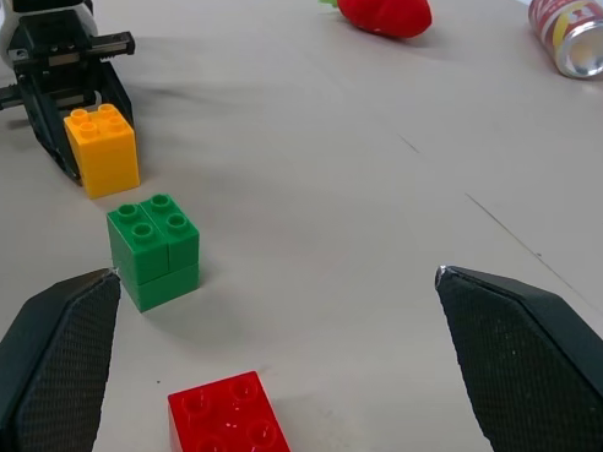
Laying a cloth over one half of the frame, left or right, which half leaves the green cube @ x=183, y=237 uncovered?
a) right
b) left
Answer: a) right
Suppose two grippers wait at opposite side edges of the image. Which one, left or right, has the shorter reach to the orange-yellow cube @ x=101, y=136?
a) right
b) left
Answer: b) left
In a Cartesian frame with y pointing up over the image, would subtracting the y of the green cube @ x=183, y=237 from the y of the orange-yellow cube @ x=101, y=136 give a positive or negative number?
a) negative
b) positive
Answer: b) positive
